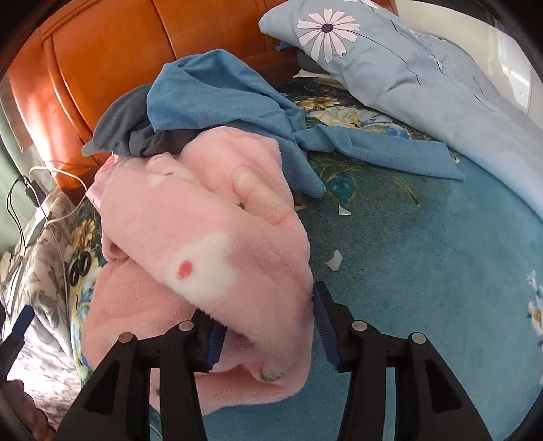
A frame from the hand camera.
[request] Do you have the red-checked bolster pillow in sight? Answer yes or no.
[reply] No.
[request] Find the real distance, not the image one, between the spot at pixel (339, 85) and the pink garment located at (204, 258).
[reply] 0.582 m.
